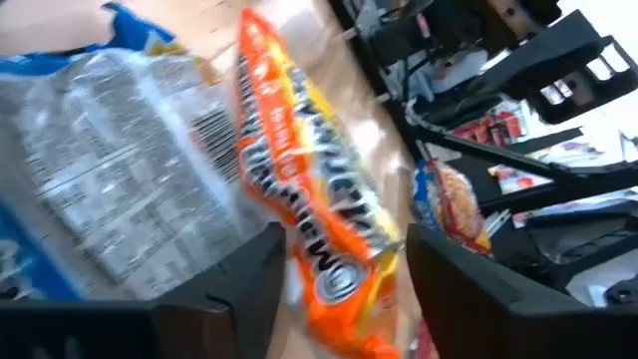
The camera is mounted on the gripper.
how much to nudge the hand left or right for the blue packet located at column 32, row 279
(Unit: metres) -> Left 0.078 m
